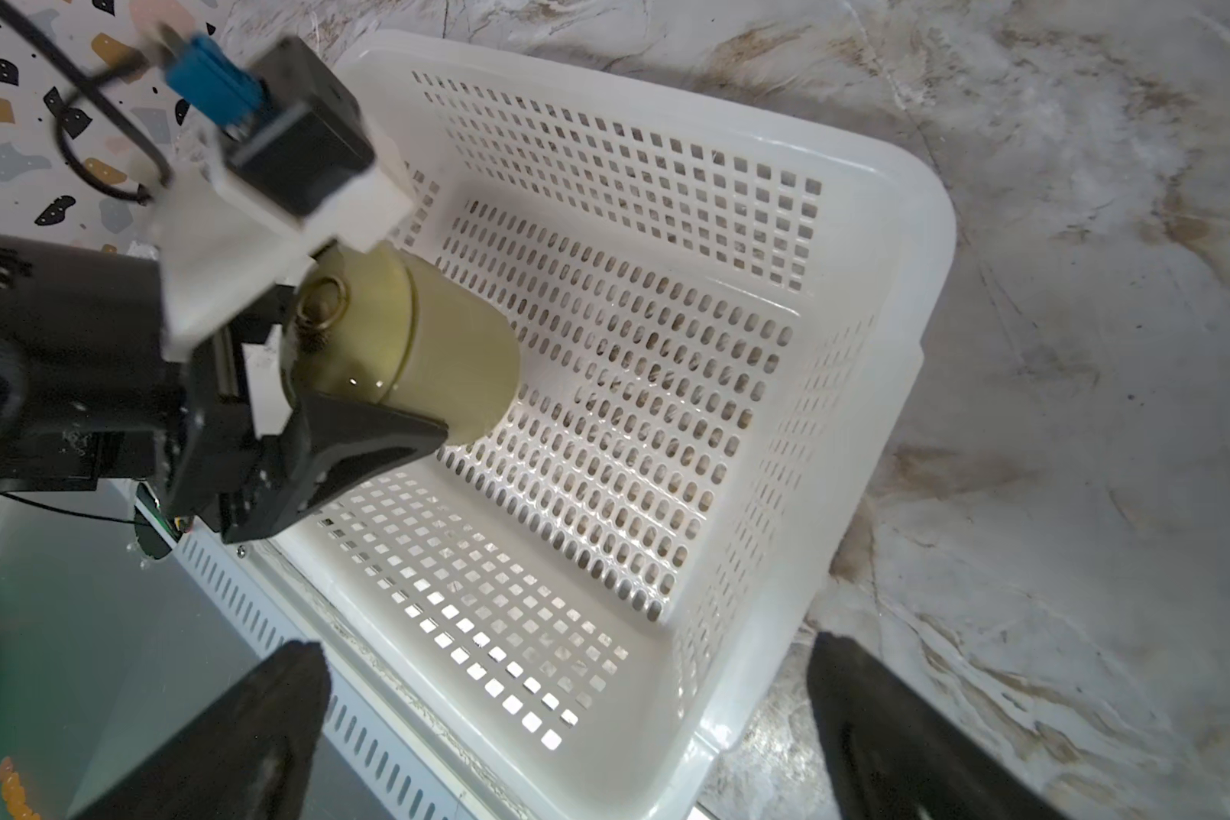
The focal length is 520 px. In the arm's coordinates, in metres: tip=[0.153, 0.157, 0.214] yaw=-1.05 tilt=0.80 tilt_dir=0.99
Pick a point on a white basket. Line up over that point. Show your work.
White basket: at (711, 251)
Where the gripper would land: (718, 568)
Error right in the image: about 0.001 m
Error up in the image: about 0.154 m
Image right, in the arm's axes = (cos(yaw), sin(yaw)) = (cos(-1.05), sin(-1.05)) = (0.498, -0.867)
Image up, in the arm's axes = (-sin(yaw), cos(yaw)) = (0.867, 0.498)
Move = error right * image right + error up * image up = 0.001 * (0.498, -0.867) + 0.154 * (0.867, 0.498) = (0.134, 0.076) m
Goal = tip + move = (0.153, 0.157) + (0.134, 0.076) = (0.287, 0.233) m
Length of the move = sqrt(0.134^2 + 0.076^2) = 0.154 m
Lined up before moving (within 0.02 m)? 0.154 >= 0.02, so no
